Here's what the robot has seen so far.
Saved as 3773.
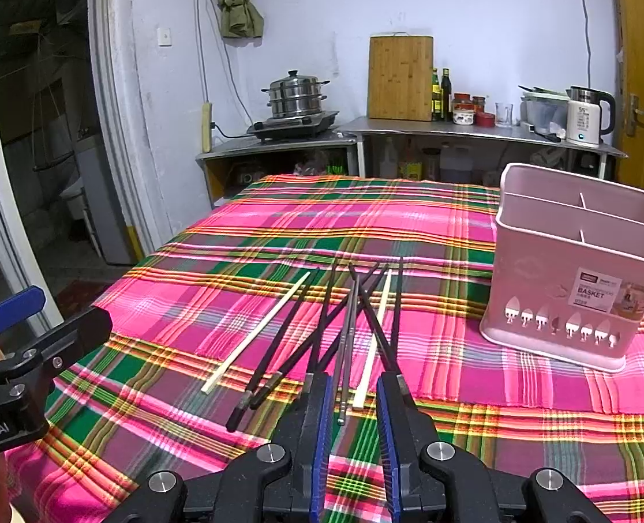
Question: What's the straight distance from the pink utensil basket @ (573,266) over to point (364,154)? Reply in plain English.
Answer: The straight-line distance between the pink utensil basket @ (573,266) and point (364,154) is 1.257 meters.

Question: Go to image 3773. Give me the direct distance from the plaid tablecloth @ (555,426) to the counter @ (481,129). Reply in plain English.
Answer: The straight-line distance between the plaid tablecloth @ (555,426) and the counter @ (481,129) is 1.379 meters.

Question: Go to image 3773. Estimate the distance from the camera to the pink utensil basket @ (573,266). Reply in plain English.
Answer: The z-distance from the camera to the pink utensil basket @ (573,266) is 0.214 meters.

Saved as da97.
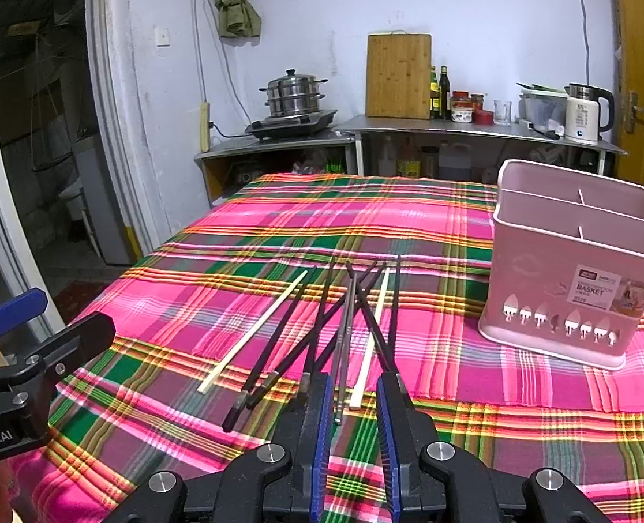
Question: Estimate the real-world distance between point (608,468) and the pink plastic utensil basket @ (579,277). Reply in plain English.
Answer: From point (608,468) to the pink plastic utensil basket @ (579,277) it is 0.142 meters.

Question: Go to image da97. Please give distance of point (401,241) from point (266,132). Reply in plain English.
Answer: The segment joining point (401,241) and point (266,132) has a length of 1.181 meters.

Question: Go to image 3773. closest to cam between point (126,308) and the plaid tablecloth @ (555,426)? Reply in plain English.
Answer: Of the plaid tablecloth @ (555,426) and point (126,308), the one nearer the lens is the plaid tablecloth @ (555,426).

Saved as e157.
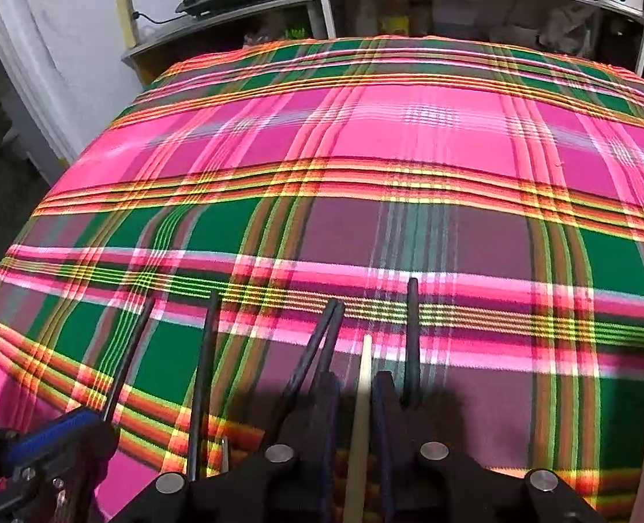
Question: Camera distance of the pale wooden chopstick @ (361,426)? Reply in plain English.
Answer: Looking through the camera, the pale wooden chopstick @ (361,426) is about 0.109 meters away.

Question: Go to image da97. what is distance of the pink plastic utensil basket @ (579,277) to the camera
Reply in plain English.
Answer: The distance between the lens and the pink plastic utensil basket @ (579,277) is 0.213 meters.

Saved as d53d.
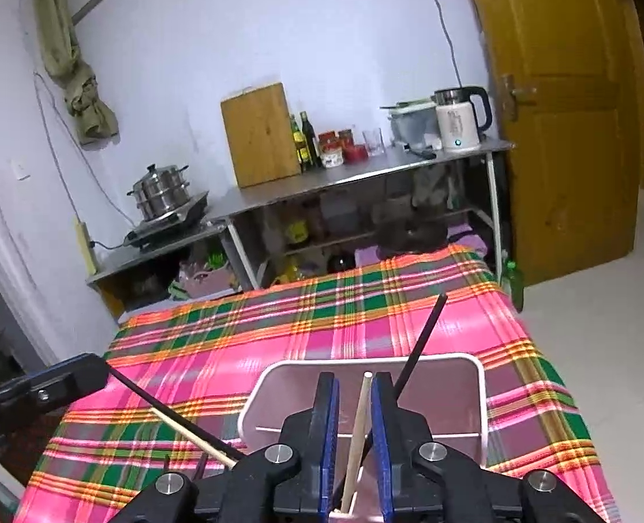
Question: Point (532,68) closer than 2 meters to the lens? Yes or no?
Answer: yes

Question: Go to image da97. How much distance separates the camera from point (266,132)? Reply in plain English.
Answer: Point (266,132) appears at a camera distance of 1.450 meters.

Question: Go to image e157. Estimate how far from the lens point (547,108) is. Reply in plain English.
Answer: Along the camera's viewing axis, point (547,108) is 0.213 meters out.

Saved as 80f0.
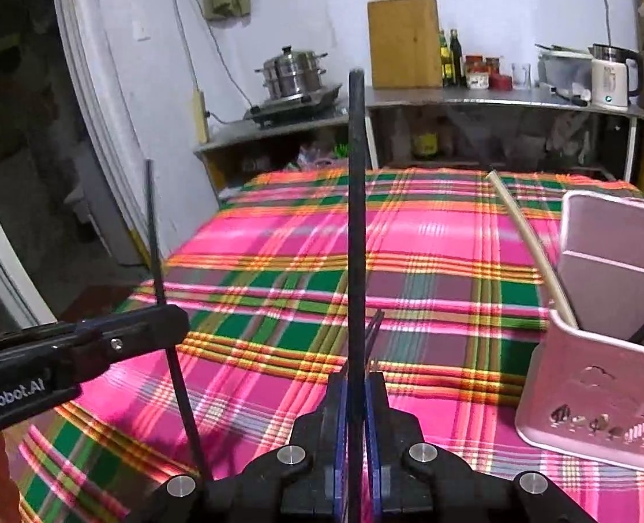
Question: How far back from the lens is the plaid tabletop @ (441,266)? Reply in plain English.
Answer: Relative to the camera, the plaid tabletop @ (441,266) sits at a depth of 0.357 meters.

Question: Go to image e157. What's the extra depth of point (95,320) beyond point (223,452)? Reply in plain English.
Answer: From the camera, point (95,320) is more distant than point (223,452) by 0.056 meters.

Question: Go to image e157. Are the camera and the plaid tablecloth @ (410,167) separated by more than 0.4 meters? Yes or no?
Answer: no

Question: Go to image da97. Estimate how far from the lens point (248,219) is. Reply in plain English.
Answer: In camera coordinates, point (248,219) has a depth of 0.597 meters.

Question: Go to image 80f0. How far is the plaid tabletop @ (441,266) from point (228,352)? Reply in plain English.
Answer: The 3D distance between the plaid tabletop @ (441,266) and point (228,352) comes to 0.233 meters.

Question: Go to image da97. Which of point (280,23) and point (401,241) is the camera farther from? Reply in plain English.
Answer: Between point (280,23) and point (401,241), the object deeper in the scene is point (280,23).

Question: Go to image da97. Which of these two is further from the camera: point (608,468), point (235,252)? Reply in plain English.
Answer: Out of point (608,468) and point (235,252), the one further from the camera is point (235,252).

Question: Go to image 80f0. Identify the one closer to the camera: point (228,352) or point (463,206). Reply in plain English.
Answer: For point (228,352) versus point (463,206), closer to the camera is point (228,352).

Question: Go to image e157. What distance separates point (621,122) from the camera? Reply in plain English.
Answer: As far as I can tell, point (621,122) is 0.198 meters from the camera.

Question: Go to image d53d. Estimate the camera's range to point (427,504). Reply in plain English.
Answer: The distance between the lens and point (427,504) is 0.059 meters.

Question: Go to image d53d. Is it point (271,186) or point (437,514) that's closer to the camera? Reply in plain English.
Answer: Checking point (271,186) against point (437,514), the one with less depth is point (437,514).

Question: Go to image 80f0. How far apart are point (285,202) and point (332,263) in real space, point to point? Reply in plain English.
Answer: The actual distance between point (285,202) and point (332,263) is close to 0.233 meters.

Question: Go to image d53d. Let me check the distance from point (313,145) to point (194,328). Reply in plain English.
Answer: A string stretched from point (313,145) to point (194,328) would measure 1.156 meters.

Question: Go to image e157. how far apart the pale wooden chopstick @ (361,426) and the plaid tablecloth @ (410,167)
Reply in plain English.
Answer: Taking depth into account, the pale wooden chopstick @ (361,426) and the plaid tablecloth @ (410,167) are 0.133 meters apart.

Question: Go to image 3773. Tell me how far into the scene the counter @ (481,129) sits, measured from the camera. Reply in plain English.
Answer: Measured from the camera, the counter @ (481,129) is 1.295 meters away.

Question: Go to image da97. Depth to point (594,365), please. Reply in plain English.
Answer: Point (594,365) lies at roughly 0.226 meters from the camera.

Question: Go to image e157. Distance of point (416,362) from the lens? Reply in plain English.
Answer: The camera sees point (416,362) at a depth of 0.122 meters.

